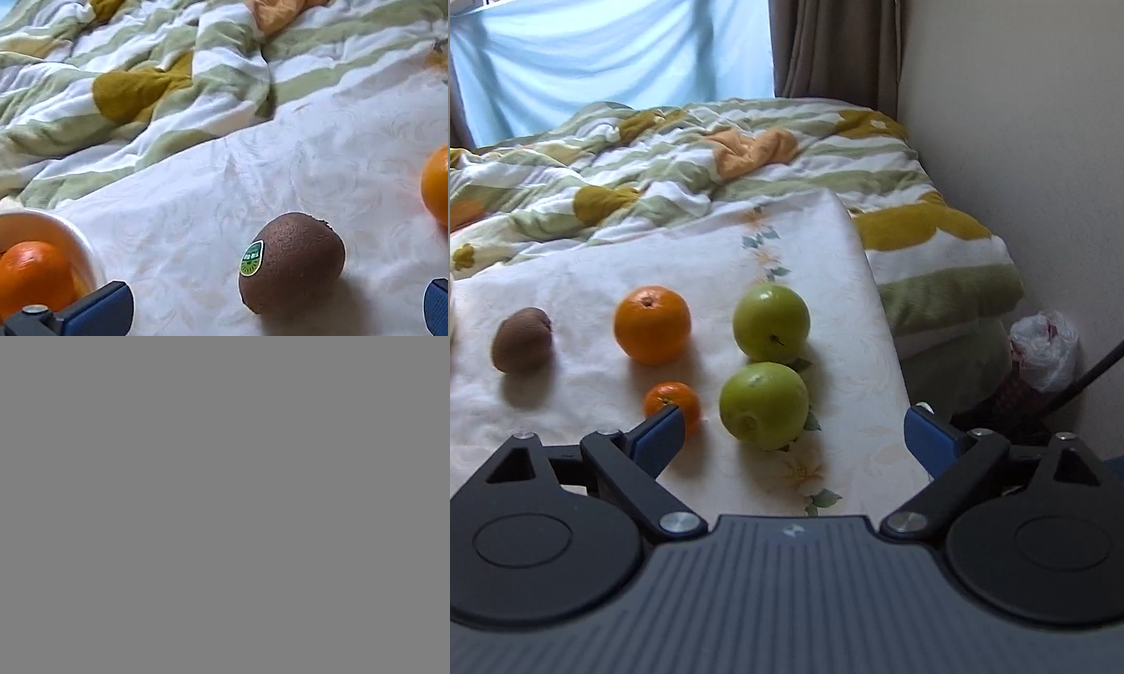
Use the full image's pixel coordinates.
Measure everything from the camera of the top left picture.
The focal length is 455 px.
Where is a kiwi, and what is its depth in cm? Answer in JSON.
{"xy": [292, 265], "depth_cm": 23.3}
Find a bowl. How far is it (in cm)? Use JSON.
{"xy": [77, 242], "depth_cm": 26.0}
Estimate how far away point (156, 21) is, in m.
0.87
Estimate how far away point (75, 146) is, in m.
0.65
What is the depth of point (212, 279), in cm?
27.2
